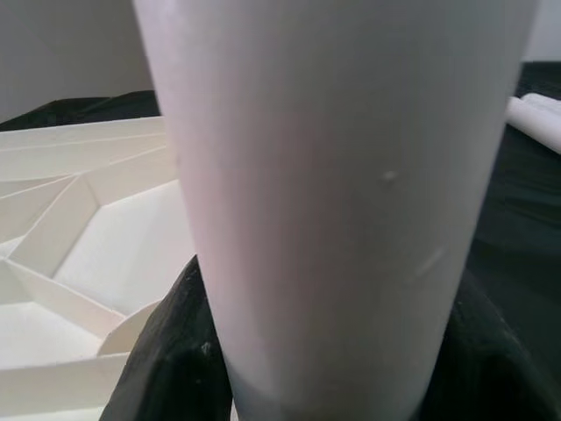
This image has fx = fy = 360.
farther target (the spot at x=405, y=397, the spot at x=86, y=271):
spot at x=86, y=271
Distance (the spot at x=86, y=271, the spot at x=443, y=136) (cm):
23.2
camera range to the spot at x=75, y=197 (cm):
27.0
